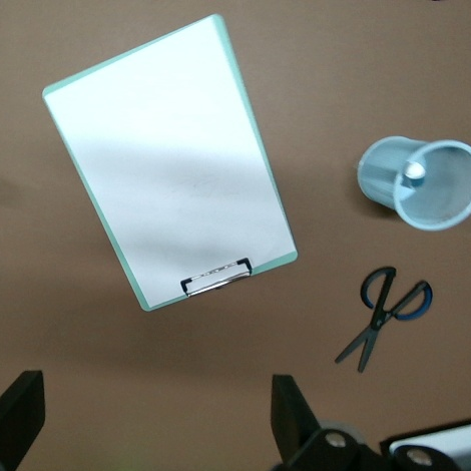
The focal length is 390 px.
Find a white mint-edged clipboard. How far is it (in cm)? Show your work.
Pixel: (156, 122)
Endpoints: (130, 51), (228, 281)
Apparent size = √((228 − 130)² + (281 − 51)²) = 250 px
Real size ≈ 30.3 cm
Distance from the camera = focal length × real size / apparent size = 390 × 30.3 / 250 = 47.3 cm
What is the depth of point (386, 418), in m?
0.586
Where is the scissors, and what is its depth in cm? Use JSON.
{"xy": [381, 316], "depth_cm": 52.8}
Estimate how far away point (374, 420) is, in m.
0.588
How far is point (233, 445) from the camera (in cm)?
60.9
